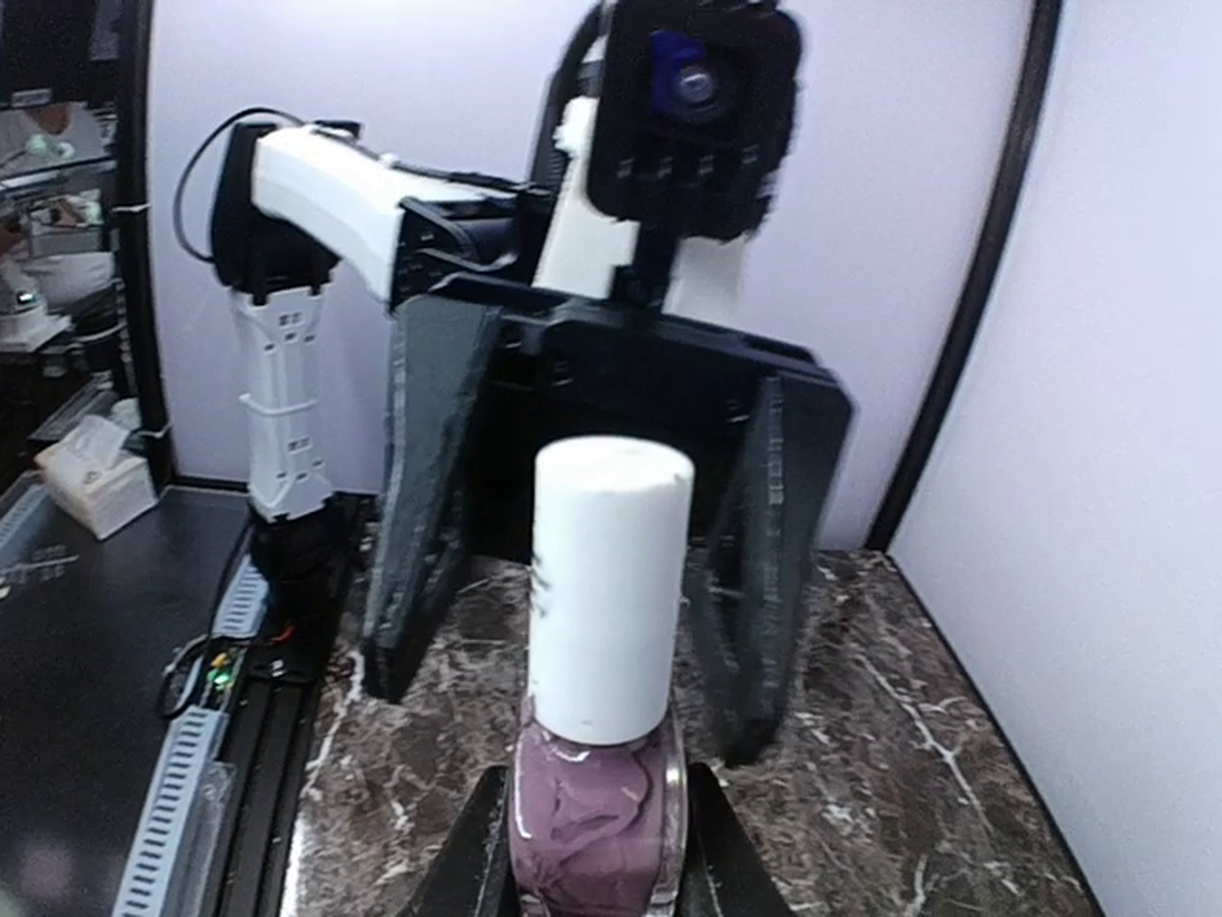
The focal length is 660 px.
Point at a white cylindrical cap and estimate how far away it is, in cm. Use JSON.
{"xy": [613, 495], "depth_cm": 5.8}
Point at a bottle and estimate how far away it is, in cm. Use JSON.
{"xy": [600, 774], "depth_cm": 6.7}
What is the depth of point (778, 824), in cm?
48.9
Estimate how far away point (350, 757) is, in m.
0.483
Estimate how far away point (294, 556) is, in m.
0.524
